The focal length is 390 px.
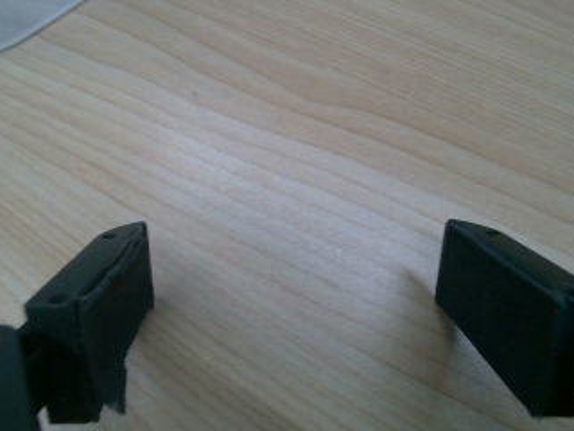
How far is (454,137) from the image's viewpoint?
13.6cm

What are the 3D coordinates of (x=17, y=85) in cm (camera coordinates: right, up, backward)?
(-9.8, 4.7, -13.5)

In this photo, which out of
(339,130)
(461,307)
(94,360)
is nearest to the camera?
(94,360)

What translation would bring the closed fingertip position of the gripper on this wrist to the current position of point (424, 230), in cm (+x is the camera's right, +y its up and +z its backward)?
(3.9, 0.2, -0.5)

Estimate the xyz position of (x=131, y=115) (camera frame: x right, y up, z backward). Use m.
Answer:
(-0.054, 0.035, -0.132)

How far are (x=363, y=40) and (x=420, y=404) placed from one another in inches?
5.14

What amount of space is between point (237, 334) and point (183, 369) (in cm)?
1.6

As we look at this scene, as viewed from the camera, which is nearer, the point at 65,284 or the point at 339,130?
the point at 65,284

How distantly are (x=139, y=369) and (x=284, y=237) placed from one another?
0.05m

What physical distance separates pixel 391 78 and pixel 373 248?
7.1 cm

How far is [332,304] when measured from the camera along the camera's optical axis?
0.347 feet

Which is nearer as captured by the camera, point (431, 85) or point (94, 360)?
point (94, 360)

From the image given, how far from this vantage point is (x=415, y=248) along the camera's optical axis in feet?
0.38

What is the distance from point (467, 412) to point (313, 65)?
4.77 inches

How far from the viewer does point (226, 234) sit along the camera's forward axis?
113 millimetres

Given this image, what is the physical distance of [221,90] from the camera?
14.0 centimetres

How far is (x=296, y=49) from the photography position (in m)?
0.15

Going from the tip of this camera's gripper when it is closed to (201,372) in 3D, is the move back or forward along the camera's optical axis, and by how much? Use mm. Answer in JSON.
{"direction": "back", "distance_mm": 18}

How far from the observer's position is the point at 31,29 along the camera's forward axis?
14.9 centimetres

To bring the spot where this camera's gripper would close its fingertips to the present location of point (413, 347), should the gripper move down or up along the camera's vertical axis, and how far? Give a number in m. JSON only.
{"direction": "down", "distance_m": 0.027}

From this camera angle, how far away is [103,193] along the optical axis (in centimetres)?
11.7

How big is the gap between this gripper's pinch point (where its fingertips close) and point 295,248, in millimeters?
3

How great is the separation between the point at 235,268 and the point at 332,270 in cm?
2.7

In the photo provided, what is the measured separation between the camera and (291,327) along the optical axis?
4.01 inches

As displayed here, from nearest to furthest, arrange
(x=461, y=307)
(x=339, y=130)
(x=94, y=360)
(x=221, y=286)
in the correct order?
(x=94, y=360), (x=461, y=307), (x=221, y=286), (x=339, y=130)

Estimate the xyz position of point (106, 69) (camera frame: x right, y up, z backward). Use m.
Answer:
(-0.068, 0.055, -0.142)
